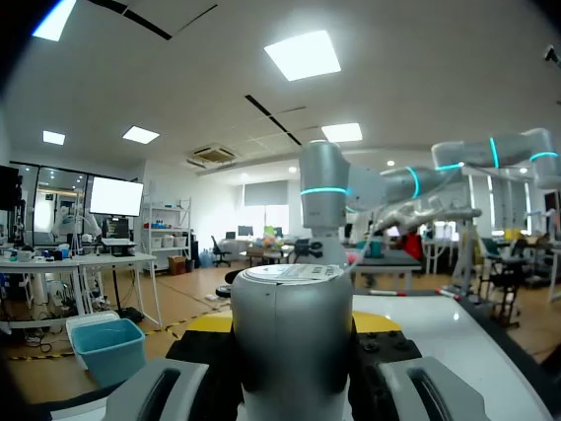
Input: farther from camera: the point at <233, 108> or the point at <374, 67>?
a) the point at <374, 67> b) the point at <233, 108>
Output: b) the point at <233, 108>
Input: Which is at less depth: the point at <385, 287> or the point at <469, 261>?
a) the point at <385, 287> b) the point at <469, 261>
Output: b) the point at <469, 261>
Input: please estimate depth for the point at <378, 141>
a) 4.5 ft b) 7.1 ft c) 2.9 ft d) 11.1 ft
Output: d) 11.1 ft
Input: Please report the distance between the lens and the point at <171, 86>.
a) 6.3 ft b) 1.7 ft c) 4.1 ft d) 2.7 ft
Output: a) 6.3 ft
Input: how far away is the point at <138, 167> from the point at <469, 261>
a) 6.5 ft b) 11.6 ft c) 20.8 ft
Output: c) 20.8 ft
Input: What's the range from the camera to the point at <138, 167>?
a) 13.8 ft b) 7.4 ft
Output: a) 13.8 ft
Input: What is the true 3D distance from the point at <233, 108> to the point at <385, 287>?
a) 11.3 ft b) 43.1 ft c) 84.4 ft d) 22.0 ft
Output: a) 11.3 ft
